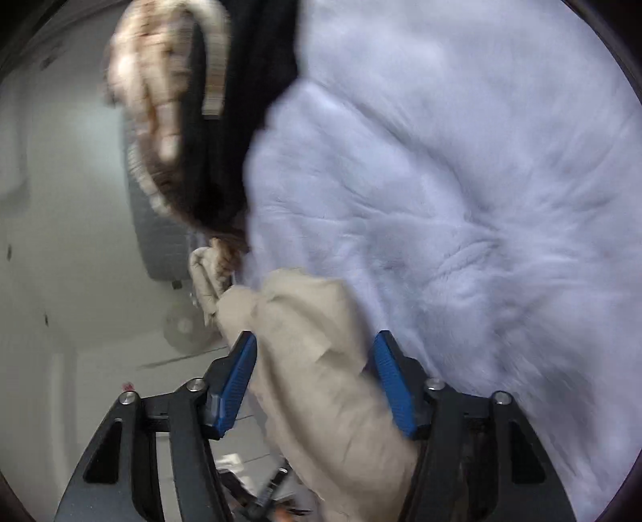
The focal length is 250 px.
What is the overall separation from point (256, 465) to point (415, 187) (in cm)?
206.5

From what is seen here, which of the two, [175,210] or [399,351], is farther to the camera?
[175,210]

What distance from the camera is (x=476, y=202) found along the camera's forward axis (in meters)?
0.062

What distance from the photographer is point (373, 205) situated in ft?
0.343

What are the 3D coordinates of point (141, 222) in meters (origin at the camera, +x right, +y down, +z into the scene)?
(-1.106, -0.301, 1.245)

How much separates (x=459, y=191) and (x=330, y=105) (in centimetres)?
9.1

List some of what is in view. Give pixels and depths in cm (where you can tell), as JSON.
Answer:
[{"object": "coat", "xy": [313, 401]}, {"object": "striped garment", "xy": [160, 100]}, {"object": "lilac blanket", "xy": [461, 180], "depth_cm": 6.5}]

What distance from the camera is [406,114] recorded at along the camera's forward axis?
7.5 cm

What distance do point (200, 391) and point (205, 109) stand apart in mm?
247

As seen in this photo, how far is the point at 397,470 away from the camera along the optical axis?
0.073m

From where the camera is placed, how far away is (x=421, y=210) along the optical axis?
8.2 cm

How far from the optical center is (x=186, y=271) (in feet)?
5.230

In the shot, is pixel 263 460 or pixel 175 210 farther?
pixel 263 460

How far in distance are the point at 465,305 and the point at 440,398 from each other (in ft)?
0.105

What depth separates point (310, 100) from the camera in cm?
13.1

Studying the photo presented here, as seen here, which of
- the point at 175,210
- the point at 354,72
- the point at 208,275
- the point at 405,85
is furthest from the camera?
the point at 208,275

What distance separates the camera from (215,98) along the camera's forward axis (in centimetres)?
17.6

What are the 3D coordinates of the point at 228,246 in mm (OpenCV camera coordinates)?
(-175, -46, 460)
